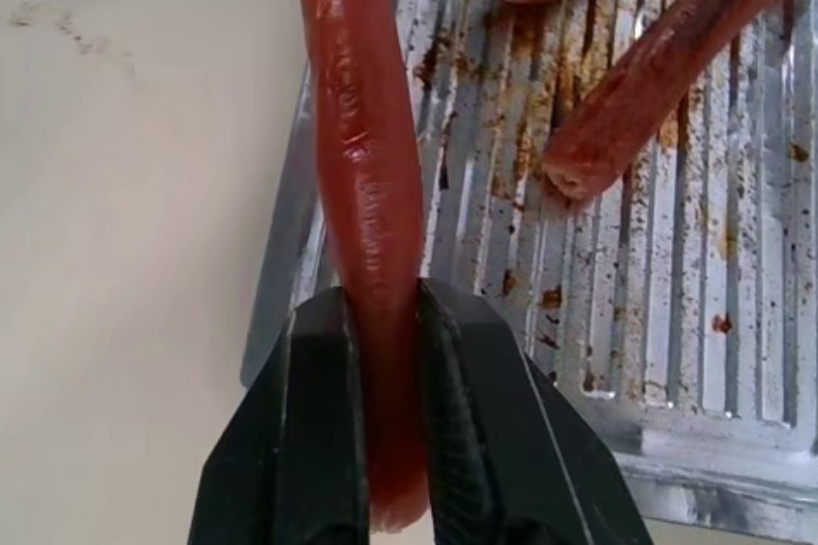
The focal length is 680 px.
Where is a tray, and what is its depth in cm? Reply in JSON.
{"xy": [708, 309], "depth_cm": 15.8}
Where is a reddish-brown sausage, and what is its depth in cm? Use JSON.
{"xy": [370, 175], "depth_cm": 9.3}
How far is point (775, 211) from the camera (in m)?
0.162
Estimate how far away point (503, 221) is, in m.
0.162
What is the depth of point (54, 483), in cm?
14.3
